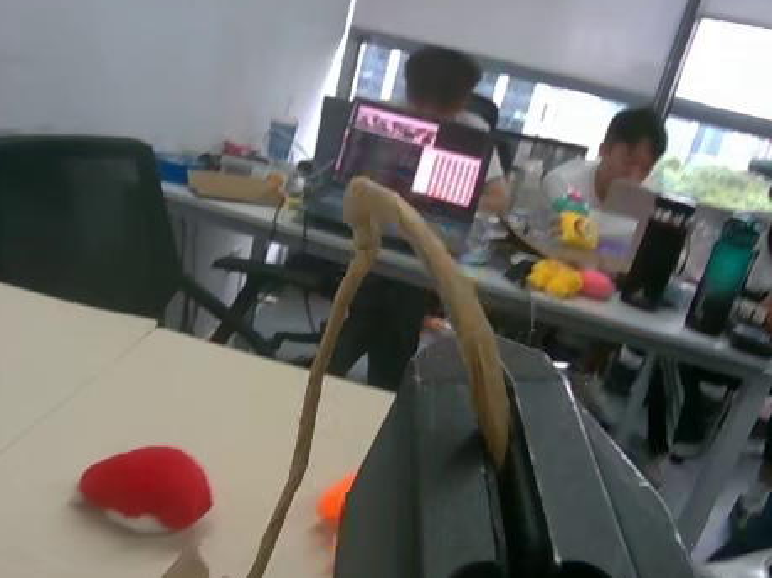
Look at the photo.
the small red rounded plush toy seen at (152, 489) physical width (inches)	2.2
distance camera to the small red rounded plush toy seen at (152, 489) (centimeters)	43.7
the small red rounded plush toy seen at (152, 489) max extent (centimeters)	9.0
